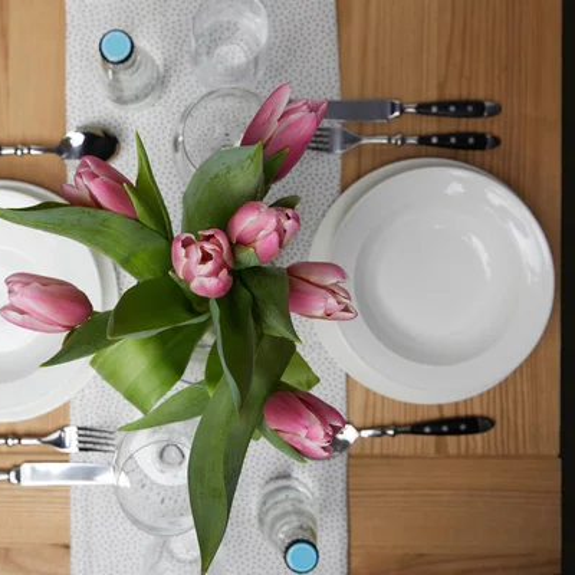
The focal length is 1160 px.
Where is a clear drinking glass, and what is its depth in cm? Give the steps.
Location: (154, 480)
Opposite edges: (145, 430), (163, 535)
Span in pixels = sqrt((163 - 145)^2 + (535 - 430)^2) = 107 px
True span: about 9.9 cm
Depth = focal length * true span / span in pixels = 1160 * 9.9 / 107 = 107.3 cm
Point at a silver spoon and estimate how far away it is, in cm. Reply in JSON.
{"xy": [63, 147], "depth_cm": 115.6}
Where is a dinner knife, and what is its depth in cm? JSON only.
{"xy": [22, 475], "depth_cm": 116.5}
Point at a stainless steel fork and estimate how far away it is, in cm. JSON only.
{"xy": [52, 439], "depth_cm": 116.0}
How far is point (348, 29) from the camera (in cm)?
117.0
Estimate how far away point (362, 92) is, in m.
1.17
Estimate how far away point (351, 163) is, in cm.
116.0
